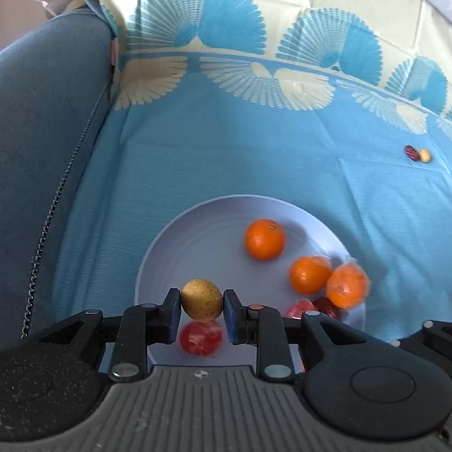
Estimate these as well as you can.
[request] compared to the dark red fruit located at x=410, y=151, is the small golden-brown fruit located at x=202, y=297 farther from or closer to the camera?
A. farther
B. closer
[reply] B
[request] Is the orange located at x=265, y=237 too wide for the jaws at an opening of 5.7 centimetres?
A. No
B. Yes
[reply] A
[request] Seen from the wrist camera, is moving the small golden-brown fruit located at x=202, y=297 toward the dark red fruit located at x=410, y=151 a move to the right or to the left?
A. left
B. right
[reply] B
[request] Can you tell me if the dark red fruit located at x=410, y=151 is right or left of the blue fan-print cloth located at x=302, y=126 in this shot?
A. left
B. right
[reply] B
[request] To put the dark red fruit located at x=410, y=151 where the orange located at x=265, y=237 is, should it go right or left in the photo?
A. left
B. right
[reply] A
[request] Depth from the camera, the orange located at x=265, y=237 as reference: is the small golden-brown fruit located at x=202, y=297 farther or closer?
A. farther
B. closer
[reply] B
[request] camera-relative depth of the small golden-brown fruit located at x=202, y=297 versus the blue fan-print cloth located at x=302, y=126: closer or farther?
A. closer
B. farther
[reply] A
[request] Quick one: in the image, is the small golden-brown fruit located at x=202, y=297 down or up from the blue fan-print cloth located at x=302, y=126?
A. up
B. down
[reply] B
